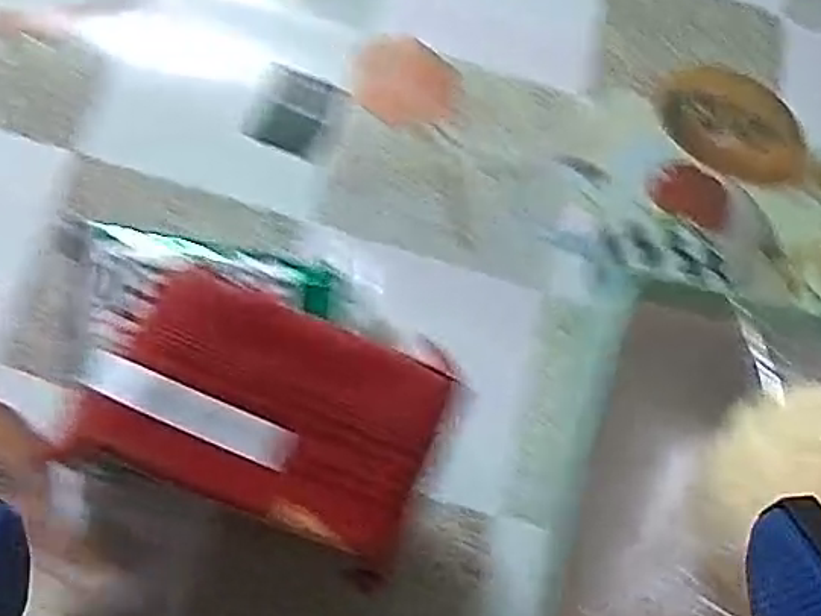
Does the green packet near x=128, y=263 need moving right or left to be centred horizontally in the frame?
right

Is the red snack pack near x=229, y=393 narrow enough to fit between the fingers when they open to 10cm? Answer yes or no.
yes

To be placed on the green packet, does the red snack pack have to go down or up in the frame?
up

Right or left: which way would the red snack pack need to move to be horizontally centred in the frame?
right

